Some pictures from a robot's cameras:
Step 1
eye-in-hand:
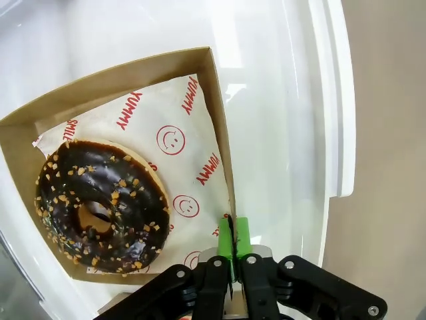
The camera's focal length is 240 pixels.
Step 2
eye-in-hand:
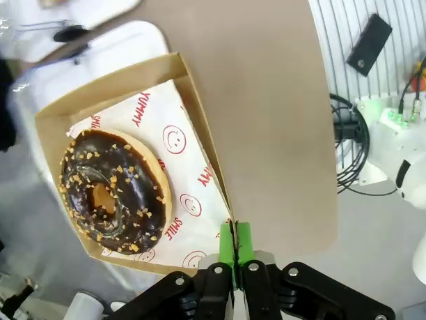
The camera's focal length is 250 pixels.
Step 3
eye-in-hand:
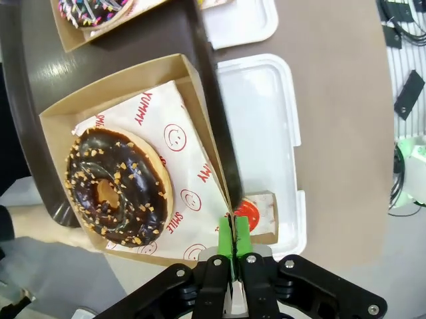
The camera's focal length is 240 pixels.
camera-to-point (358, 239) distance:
53.5 cm.
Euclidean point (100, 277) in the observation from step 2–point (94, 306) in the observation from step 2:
60.0 cm.
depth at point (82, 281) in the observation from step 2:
235.4 cm.
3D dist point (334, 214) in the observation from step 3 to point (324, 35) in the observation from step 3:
39.8 cm.
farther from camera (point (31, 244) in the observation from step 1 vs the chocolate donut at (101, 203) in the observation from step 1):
Point (31, 244) in the observation from step 1.
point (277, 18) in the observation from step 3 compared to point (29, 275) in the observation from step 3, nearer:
Point (277, 18) in the observation from step 3.
